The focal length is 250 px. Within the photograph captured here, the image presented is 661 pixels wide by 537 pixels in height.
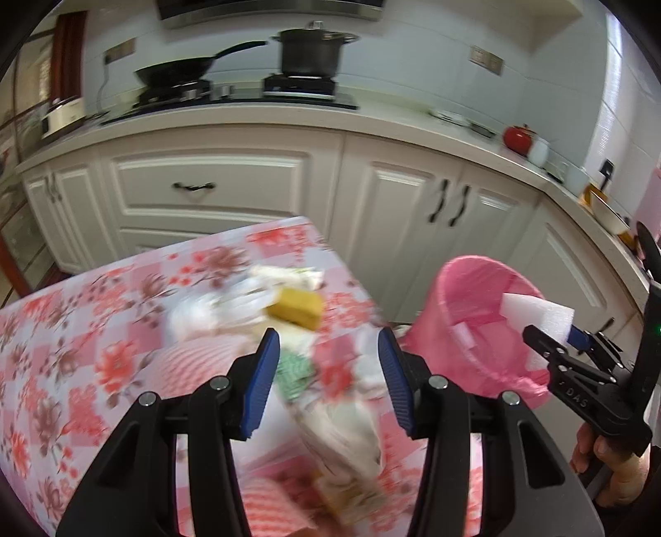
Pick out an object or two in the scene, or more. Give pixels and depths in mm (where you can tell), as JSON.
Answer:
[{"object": "blurred white paper cup", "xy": [342, 430]}, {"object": "bin", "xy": [459, 305], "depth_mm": 422}]

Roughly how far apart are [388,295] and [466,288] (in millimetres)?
453

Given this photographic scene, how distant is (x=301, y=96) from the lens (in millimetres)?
572

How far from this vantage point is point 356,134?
1.598ft

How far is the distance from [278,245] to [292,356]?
23.4cm

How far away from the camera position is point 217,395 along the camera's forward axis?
6.7cm

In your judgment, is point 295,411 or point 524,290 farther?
point 524,290

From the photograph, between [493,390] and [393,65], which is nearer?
[493,390]

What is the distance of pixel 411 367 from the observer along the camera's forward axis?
8.5cm

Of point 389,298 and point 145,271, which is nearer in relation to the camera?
point 145,271

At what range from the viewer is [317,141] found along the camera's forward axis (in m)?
0.501

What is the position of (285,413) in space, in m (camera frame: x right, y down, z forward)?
(-0.034, 0.113, 0.178)

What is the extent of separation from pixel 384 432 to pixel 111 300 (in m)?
0.416

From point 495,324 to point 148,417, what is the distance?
1.658ft

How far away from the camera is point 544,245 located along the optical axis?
52.7 cm

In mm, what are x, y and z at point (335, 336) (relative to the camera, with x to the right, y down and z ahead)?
(8, 80, 309)

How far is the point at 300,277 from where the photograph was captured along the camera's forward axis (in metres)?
0.312

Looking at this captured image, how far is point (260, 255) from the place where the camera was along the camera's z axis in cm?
39.7
